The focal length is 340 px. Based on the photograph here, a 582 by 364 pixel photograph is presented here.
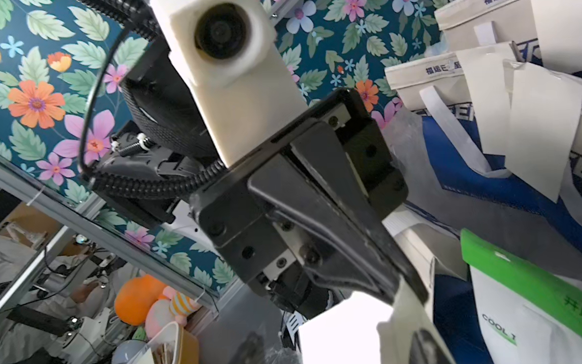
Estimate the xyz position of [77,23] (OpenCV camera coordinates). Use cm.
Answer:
(-41.6, -29.3, 69.8)

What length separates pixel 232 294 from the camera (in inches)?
37.78

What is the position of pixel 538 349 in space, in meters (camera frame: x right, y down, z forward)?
(0.179, 0.112, 0.235)

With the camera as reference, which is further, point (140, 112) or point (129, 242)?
point (129, 242)

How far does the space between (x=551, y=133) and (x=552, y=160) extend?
0.03 meters

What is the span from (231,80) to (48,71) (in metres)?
0.76

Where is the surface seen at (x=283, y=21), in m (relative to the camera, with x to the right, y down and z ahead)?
(-0.014, -0.359, 0.793)

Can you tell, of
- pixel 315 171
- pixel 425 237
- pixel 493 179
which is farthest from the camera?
pixel 493 179

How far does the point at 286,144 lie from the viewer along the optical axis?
15.8cm

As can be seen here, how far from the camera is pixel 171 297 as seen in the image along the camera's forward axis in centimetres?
107.1

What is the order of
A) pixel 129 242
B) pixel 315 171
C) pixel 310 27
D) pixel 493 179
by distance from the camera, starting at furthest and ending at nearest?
pixel 129 242 → pixel 310 27 → pixel 493 179 → pixel 315 171

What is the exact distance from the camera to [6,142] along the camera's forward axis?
75.3 centimetres

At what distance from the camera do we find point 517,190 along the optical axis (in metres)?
0.45

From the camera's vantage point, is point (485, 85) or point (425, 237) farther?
point (485, 85)

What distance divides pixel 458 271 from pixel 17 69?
0.84 meters

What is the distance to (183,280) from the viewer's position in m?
0.97

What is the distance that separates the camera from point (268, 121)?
167 mm

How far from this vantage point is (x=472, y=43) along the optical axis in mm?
468

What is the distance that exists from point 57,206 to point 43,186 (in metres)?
0.05

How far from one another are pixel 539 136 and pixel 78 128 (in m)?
0.84

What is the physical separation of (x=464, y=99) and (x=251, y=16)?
40.7 centimetres

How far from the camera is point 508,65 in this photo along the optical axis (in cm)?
32.1
